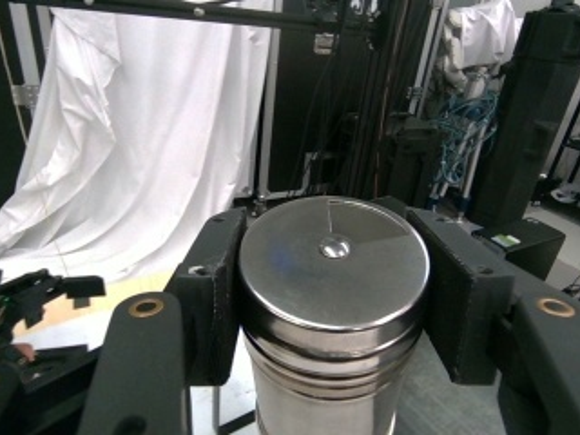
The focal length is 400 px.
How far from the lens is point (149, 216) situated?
5.677 ft

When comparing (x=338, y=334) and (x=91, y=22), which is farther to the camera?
(x=91, y=22)

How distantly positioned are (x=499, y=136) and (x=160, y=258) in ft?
6.248

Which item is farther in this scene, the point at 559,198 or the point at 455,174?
the point at 559,198

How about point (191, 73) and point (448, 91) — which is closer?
point (191, 73)

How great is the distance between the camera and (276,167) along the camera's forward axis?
2.096 metres

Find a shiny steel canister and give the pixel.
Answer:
[332,272]

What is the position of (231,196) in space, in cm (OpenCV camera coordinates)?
(-28.5, -10.1, 191.1)

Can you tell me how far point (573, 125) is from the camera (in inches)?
103.52

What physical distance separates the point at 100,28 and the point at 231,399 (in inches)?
57.10

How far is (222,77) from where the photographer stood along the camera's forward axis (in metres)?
1.651

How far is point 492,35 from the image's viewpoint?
234.7 centimetres

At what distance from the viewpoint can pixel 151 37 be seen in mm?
1496

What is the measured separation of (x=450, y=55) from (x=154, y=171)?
6.136 ft

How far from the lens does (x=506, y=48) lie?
222.8cm

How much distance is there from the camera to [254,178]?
2.100 m

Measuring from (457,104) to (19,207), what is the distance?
2178 mm

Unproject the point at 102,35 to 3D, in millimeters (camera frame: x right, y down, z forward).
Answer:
(-679, -660, 1414)
